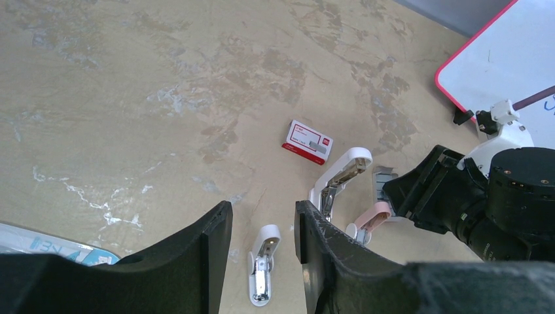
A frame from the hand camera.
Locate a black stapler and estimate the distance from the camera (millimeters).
I don't see any black stapler in this image.
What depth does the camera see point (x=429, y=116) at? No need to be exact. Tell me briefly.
522 mm from the camera.
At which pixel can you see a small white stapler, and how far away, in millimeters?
(x=264, y=265), 339 mm
